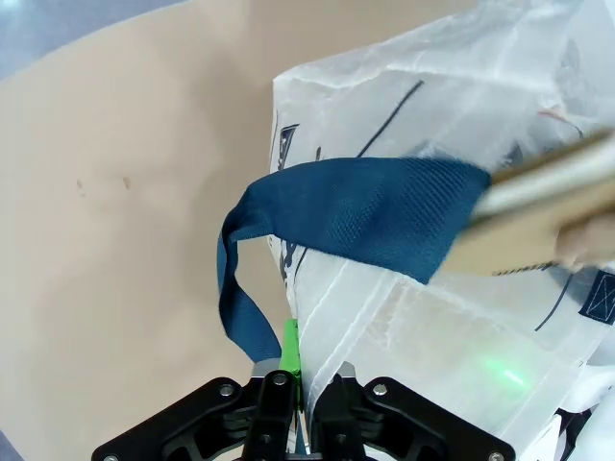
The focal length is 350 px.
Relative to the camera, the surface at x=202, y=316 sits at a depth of 38.0 centimeters.
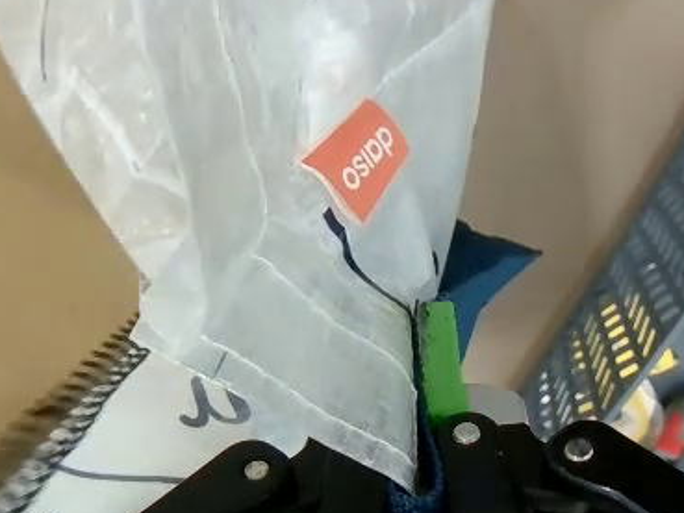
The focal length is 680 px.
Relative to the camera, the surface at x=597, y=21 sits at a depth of 30.8 centimeters.
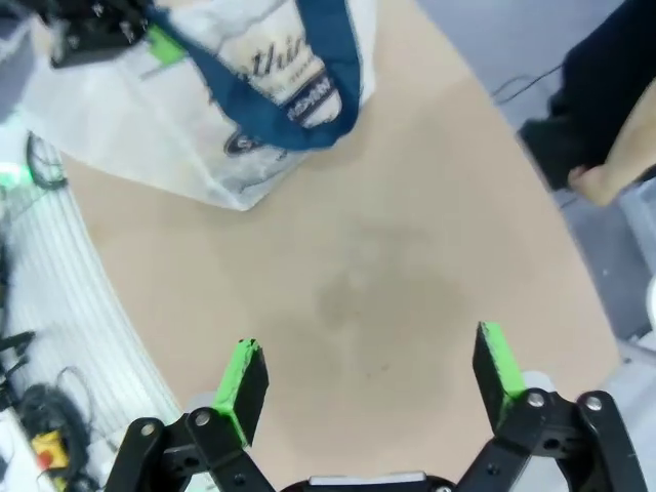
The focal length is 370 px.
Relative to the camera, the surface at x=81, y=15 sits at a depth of 14.3 centimeters.
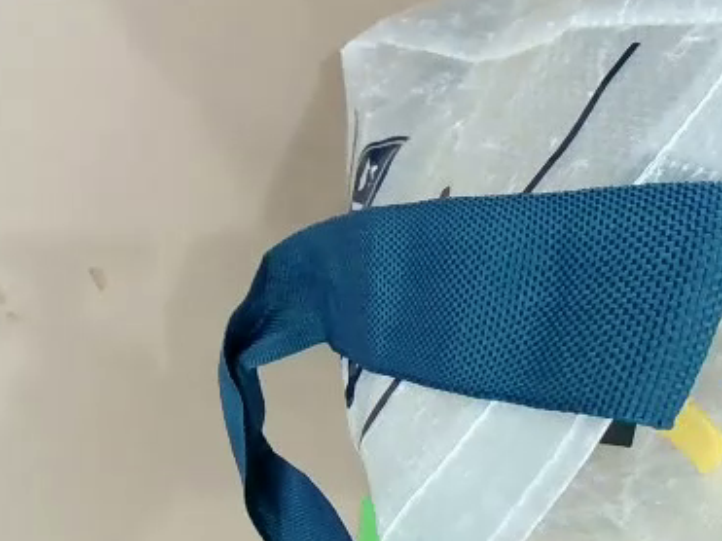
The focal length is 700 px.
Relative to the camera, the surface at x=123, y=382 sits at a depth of 37.3 centimeters.
